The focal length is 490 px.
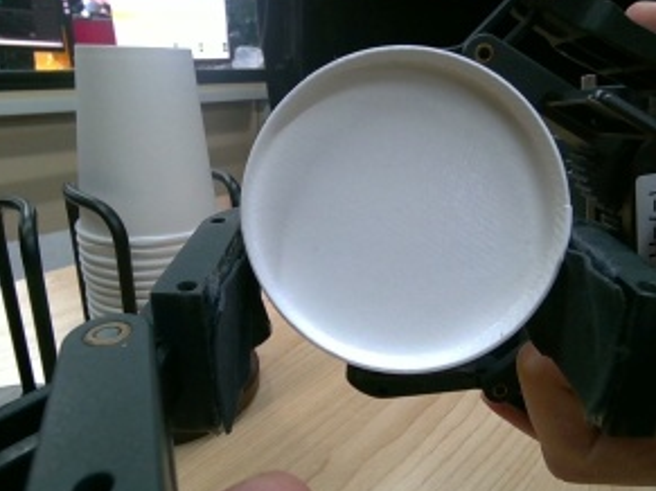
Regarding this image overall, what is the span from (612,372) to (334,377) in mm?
259

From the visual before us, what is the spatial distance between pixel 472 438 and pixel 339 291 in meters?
0.219

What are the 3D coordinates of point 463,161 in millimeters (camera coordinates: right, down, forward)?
(25, -15, 88)

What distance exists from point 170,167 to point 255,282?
0.528 ft

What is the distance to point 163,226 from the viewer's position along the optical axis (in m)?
0.242

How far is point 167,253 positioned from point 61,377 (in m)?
0.186

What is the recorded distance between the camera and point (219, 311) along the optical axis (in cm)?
8.0

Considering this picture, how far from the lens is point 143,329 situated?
73mm

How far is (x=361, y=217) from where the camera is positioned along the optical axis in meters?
0.090

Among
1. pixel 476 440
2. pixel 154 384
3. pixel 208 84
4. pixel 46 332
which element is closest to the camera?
pixel 154 384

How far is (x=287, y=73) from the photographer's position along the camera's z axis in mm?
1508

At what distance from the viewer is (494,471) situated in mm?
247

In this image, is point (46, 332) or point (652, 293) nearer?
point (652, 293)

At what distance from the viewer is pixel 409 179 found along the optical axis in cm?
8.9

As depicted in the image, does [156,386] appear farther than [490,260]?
No

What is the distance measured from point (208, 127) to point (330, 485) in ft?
5.450

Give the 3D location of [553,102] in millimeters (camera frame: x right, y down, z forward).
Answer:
(61, -39, 130)

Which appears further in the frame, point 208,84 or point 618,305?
point 208,84

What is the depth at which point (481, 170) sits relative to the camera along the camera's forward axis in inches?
3.44

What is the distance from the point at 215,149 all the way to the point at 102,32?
1.909 feet

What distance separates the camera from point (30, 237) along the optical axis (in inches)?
8.06

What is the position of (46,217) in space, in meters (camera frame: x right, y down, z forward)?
(-0.827, -0.084, 1.454)

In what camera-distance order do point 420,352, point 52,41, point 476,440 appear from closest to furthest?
point 420,352, point 476,440, point 52,41
